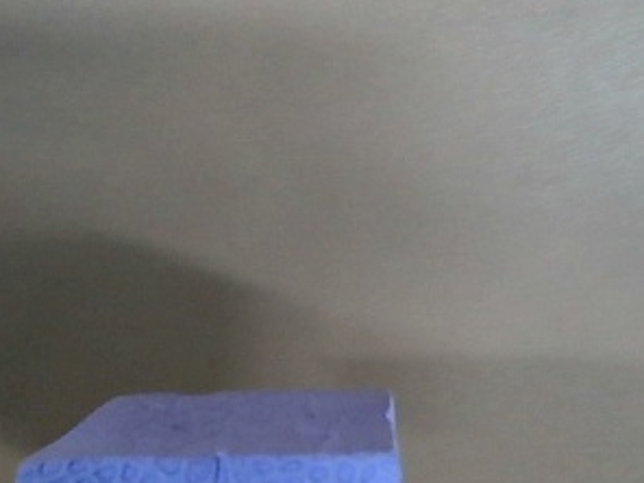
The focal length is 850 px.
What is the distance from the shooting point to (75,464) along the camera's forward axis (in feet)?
0.381

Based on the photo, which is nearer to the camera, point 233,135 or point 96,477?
point 96,477

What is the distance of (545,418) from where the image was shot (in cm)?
25.0

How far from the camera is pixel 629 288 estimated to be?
0.240m

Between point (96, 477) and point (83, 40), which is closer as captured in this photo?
point (96, 477)

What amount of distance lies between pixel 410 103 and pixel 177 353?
0.103 metres

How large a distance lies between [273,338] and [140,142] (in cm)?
7.1

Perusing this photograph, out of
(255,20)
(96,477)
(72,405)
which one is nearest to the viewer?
(96,477)

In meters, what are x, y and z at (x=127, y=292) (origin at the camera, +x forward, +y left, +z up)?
(0.258, 0.060, -0.016)

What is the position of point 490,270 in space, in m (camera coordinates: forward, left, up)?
(0.243, -0.048, -0.008)

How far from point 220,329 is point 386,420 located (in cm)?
12.9

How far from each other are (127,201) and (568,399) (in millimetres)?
143

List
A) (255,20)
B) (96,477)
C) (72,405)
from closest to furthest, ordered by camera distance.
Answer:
1. (96,477)
2. (255,20)
3. (72,405)

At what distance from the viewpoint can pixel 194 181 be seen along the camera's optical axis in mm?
249

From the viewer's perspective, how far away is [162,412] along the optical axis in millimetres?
142

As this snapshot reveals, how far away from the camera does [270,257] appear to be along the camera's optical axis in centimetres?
25.0

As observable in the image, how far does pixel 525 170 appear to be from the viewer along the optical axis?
237 mm

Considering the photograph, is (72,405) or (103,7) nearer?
(103,7)

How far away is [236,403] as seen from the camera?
0.145 meters

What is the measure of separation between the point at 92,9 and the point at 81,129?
3.5cm

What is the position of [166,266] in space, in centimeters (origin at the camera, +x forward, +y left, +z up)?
(25.4, 4.7, -0.8)

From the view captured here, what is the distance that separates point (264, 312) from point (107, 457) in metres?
0.138

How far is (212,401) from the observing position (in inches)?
5.79
